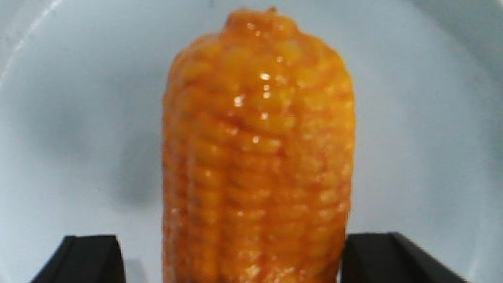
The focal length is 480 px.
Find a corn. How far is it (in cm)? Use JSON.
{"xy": [257, 192], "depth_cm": 9.3}
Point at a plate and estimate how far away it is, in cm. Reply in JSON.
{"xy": [58, 114], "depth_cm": 14.7}
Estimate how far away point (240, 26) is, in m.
0.094
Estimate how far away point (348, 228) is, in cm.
14.1
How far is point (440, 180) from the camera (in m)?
0.135
